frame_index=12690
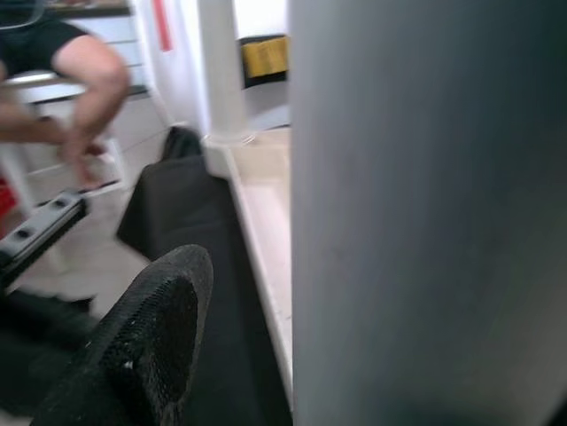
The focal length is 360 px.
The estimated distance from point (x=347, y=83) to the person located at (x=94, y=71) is 106.4cm.
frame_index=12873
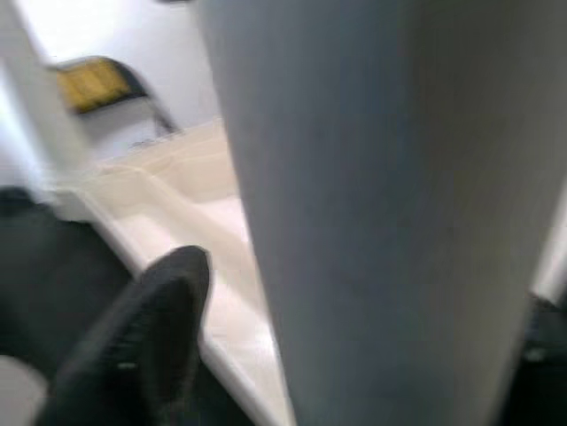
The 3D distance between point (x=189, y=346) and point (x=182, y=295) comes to 1.1cm.
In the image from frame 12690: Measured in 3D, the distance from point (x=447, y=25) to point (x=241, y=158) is 30.3cm.
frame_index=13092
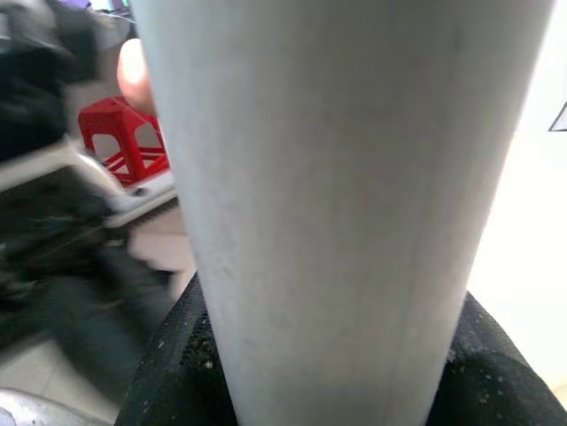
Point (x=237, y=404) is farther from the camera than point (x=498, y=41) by 2.3cm.
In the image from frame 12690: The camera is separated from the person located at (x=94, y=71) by 93.8cm.
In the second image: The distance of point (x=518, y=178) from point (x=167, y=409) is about 7.0cm.
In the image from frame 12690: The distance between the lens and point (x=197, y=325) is 8.0cm.
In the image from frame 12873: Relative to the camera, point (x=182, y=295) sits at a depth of 7.5cm.
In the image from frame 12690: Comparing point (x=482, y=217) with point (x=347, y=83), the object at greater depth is point (x=347, y=83).
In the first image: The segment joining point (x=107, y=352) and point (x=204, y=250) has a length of 3.6cm.
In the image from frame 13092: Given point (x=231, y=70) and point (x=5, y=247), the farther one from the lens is point (x=5, y=247).
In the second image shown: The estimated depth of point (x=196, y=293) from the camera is 8.1cm.
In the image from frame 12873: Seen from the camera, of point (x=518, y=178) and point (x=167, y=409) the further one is point (x=167, y=409).
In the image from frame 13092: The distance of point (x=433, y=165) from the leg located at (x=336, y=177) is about 1.2cm.
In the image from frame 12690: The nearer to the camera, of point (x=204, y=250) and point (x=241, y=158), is point (x=204, y=250).
